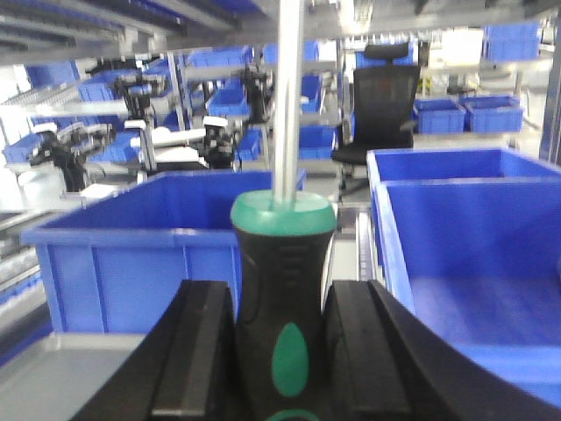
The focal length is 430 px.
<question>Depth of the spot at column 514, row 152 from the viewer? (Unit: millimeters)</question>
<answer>1037 mm.</answer>
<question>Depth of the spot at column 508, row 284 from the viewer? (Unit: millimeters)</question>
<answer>703 mm.</answer>
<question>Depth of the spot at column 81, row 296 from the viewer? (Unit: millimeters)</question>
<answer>618 mm.</answer>
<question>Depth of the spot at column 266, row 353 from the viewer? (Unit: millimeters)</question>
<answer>87 mm.</answer>
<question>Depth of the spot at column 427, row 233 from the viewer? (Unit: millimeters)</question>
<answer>724 mm.</answer>
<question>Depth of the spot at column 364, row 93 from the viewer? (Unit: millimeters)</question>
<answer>3111 mm.</answer>
